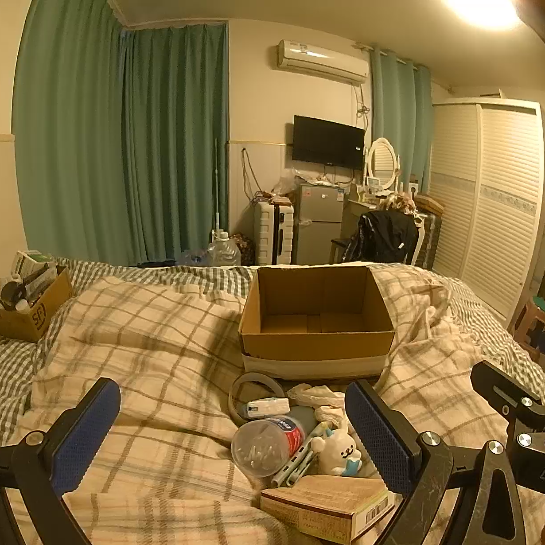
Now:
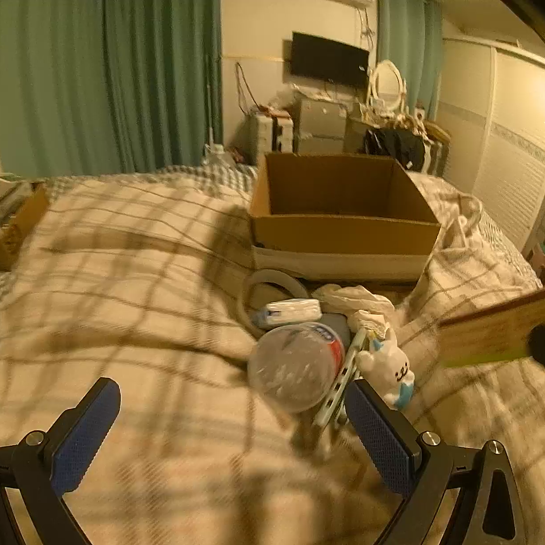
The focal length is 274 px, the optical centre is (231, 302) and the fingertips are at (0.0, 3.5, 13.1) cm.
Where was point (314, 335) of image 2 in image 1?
[276, 427]
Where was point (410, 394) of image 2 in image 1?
[356, 468]
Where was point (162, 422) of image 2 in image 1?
[170, 477]
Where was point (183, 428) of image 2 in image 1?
[184, 482]
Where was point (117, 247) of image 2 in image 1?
[135, 347]
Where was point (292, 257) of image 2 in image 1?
[272, 363]
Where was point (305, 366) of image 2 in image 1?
[269, 447]
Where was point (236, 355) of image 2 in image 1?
[224, 437]
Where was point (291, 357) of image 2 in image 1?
[260, 441]
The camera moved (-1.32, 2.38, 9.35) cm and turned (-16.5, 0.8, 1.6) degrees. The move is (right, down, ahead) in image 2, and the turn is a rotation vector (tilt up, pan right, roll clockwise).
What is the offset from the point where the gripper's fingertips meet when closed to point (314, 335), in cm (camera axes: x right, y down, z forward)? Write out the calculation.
In image 1: (276, 427)
Lens distortion: large, but it has little effect on this depth
Corrected for the turn = (276, 427) rotated by (16.5, -0.8, -1.6) degrees = (271, 339)
Parallax in x = 271 - 314 = -43 px
Pixels from centre = 271 - 231 = 40 px
Depth = (focal length * move right - pixels from centre * move ahead) / parallax = (274 * (-1.32) - 40 * 9.35) / (-43) = (-361.68 - 374) / (-43) = -735.68 / (-43) = 17.1 cm
Right of the camera: about 5.4 cm
Down from the camera: about 2.1 cm
From the fingertips = (right, down, depth) - fingertips = (5.4, 2.1, 17.1) - (0.0, 3.5, 13.1) = (5.4, -1.4, 4.0) cm
Would closing now pinch that exact spot? no
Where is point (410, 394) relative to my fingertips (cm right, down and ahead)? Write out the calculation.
In image 1: (356, 468)
Lens distortion: too large to triangulate
Estimated depth: about 18.1 cm
Right of the camera: about 14.7 cm
Down from the camera: about 7.6 cm
From the fingertips = (right, down, depth) - fingertips = (14.7, 7.6, 18.1) - (0.0, 3.5, 13.1) = (14.7, 4.1, 5.0) cm
Would closing now pinch that exact spot? no
